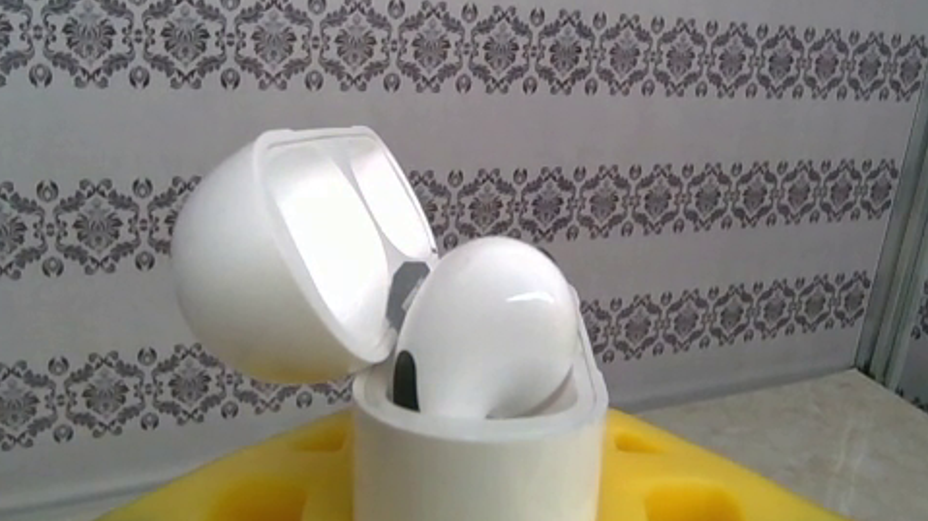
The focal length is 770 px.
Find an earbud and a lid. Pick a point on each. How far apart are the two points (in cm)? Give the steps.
Earbud: at (489, 341), depth ≈ 6.3 cm
Lid: at (299, 297), depth ≈ 5.6 cm
Difference across the image ≈ 1.5 cm
Depth difference = 6.3 - 5.6 = 0.7 cm
Total distance = √(difference across the image² + depth difference²) = √(1.5² + 0.7²) = 1.7 cm
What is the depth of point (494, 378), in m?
0.062
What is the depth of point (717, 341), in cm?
80.5
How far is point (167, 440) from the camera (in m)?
0.595
